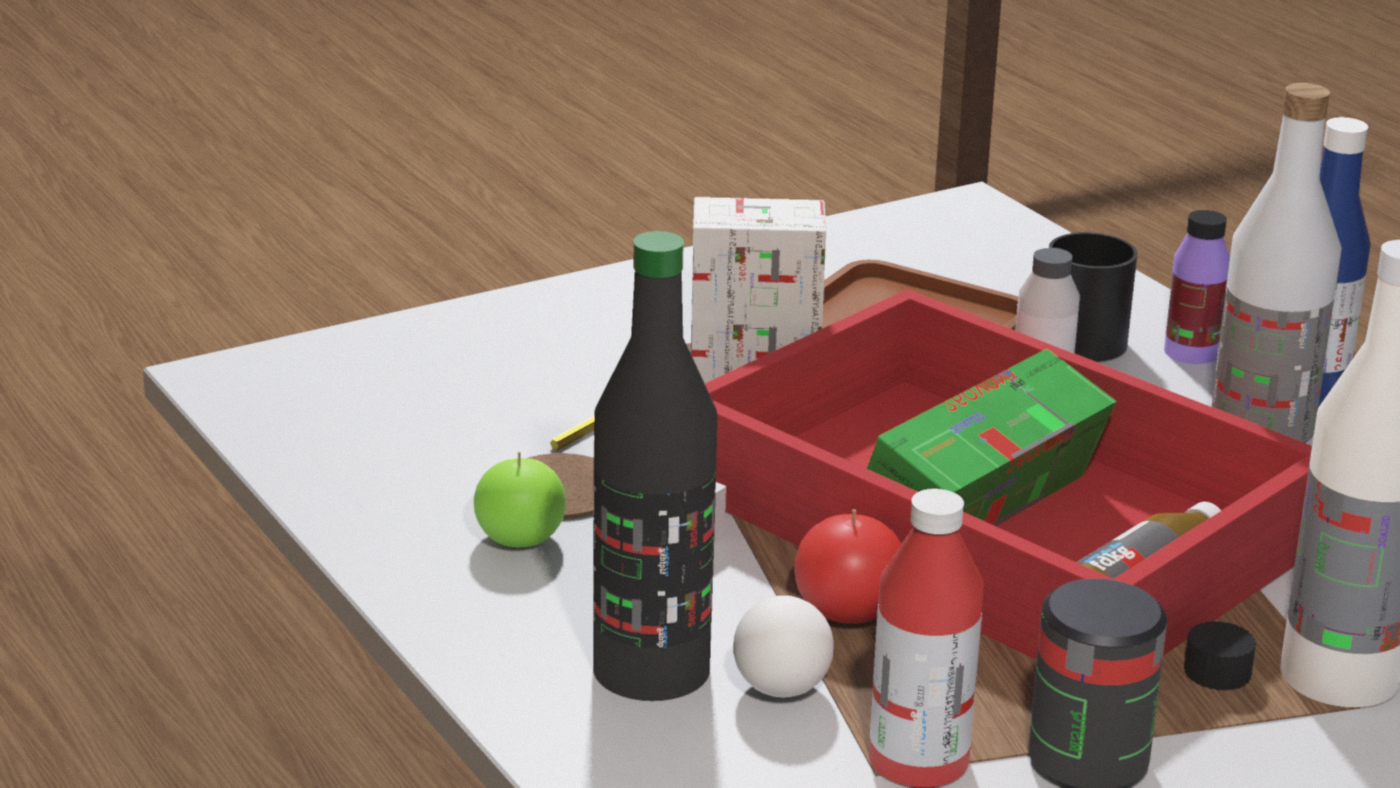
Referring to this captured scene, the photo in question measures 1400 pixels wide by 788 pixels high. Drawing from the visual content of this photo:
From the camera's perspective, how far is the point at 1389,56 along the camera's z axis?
461.2 cm

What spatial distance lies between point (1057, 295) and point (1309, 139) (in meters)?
0.273

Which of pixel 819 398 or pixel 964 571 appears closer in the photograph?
pixel 964 571

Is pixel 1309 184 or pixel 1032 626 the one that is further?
pixel 1309 184

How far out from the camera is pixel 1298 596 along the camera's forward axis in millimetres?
1656

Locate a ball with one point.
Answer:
(783, 646)

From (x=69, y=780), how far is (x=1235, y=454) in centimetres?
130.7

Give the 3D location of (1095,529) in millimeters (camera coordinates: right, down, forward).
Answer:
(280, 96, 1849)

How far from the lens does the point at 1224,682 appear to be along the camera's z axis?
1672mm

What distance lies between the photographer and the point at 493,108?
4287mm

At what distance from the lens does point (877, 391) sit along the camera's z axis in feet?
6.648

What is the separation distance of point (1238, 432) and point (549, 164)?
2352 mm

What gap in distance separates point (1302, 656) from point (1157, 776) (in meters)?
0.144

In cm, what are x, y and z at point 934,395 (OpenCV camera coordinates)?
(18.2, 0.1, 202.9)

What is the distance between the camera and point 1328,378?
2004 millimetres

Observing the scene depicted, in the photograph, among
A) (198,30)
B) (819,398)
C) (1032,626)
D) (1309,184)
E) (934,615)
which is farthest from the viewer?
(198,30)

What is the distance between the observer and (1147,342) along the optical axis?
2133 millimetres

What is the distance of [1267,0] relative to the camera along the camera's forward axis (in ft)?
15.994
